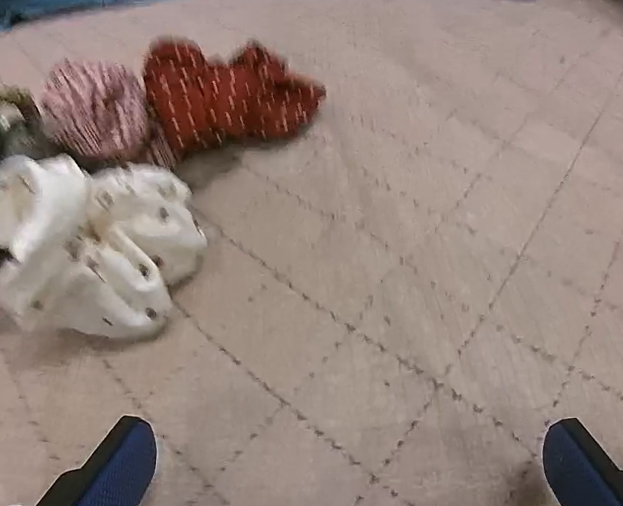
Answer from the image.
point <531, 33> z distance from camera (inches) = 12.7
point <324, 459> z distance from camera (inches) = 4.8
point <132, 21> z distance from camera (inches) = 14.9
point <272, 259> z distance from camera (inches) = 6.9
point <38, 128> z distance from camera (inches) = 7.0
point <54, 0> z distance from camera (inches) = 18.0
